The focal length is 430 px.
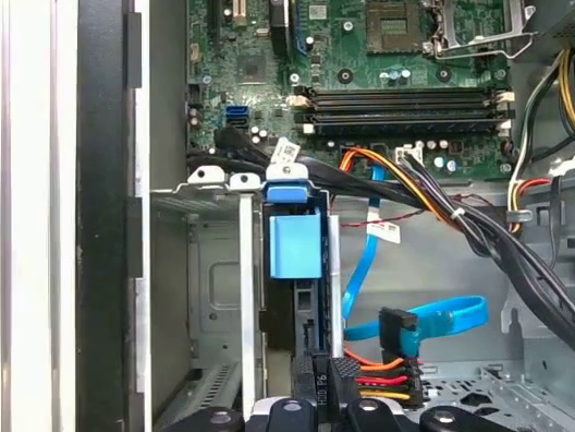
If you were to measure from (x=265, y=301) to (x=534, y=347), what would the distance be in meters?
0.229

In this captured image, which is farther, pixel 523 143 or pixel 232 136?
pixel 523 143

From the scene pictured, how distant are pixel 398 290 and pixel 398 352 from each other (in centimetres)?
15.5

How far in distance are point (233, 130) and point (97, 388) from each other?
0.166 metres

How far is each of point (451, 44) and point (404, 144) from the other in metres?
0.086

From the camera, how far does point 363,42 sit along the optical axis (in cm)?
32.7

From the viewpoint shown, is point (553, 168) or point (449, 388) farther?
point (553, 168)

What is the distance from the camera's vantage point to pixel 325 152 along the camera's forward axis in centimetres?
32.2

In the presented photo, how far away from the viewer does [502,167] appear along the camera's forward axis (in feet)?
1.048

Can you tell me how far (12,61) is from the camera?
13.93 inches

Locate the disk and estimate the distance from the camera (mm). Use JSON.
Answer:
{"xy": [297, 251], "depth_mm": 181}

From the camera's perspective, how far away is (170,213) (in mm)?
283

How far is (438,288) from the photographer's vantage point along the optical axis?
1.103ft

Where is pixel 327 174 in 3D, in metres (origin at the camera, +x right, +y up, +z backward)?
(0.024, 0.025, -0.257)

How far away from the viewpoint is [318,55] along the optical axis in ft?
1.075

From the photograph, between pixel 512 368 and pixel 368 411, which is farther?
pixel 512 368

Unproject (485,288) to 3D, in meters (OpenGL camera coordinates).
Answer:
(0.154, -0.057, -0.334)

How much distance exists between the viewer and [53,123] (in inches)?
13.79
